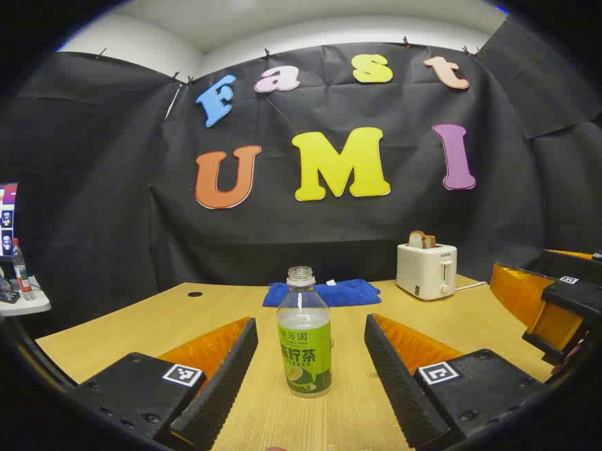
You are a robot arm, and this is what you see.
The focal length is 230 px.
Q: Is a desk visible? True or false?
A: True.
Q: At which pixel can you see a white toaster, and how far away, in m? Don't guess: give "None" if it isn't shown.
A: [427, 270], 0.497 m
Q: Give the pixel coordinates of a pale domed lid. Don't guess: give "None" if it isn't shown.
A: None
